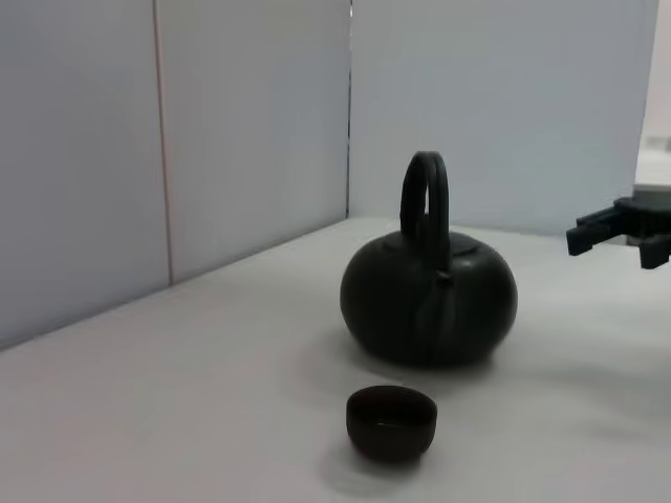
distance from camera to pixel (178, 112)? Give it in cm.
65 cm
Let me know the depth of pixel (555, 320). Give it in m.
0.57 m
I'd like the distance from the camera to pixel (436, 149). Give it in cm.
94 cm
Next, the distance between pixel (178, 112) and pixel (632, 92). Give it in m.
0.56 m
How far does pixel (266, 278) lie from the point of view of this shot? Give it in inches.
28 in
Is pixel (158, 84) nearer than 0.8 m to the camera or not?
Yep
